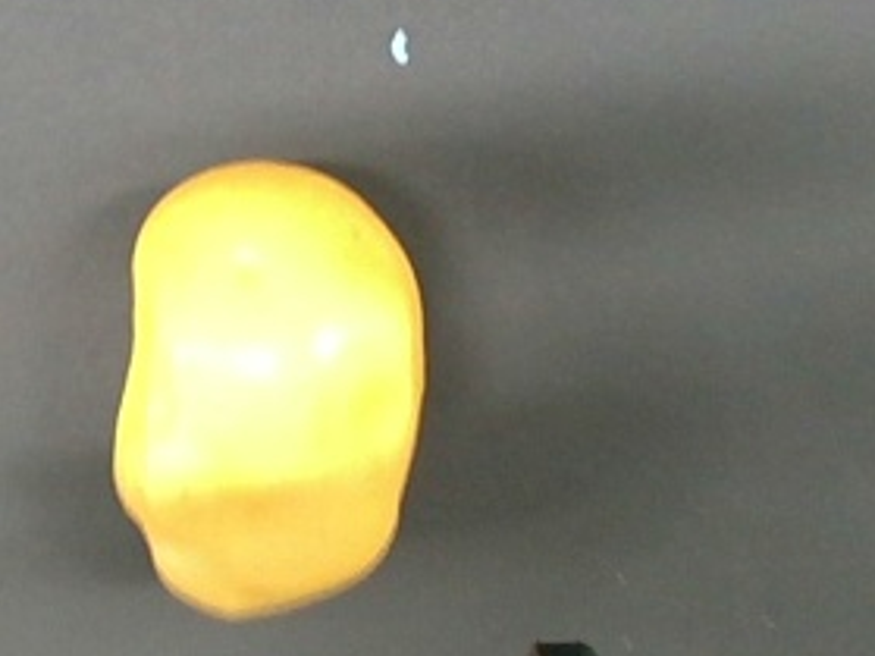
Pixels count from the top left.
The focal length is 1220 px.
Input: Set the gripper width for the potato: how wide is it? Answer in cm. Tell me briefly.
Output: I'd estimate 5.8 centimetres.
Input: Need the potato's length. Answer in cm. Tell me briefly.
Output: My estimate is 9.1 centimetres.
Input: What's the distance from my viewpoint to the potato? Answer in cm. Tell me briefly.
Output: About 22.6 centimetres from the camera.
